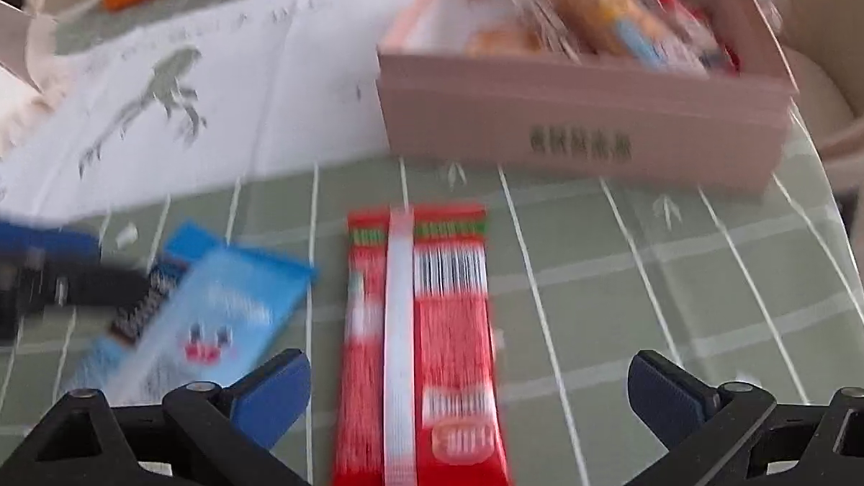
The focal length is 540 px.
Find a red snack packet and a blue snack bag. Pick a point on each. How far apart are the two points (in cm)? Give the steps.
Red snack packet: at (417, 434), depth ≈ 17.6 cm
Blue snack bag: at (217, 301), depth ≈ 21.6 cm
Offset in the image plane ≈ 10.0 cm
Depth offset = 21.6 - 17.6 = 4.0 cm
Distance = sqrt(offset in the image plane^2 + depth offset^2) = sqrt(10.0^2 + 4.0^2) = 10.8 cm
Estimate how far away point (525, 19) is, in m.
0.30
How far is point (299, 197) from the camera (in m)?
0.28
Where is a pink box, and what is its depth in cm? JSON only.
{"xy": [546, 112], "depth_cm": 24.0}
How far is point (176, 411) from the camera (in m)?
0.07
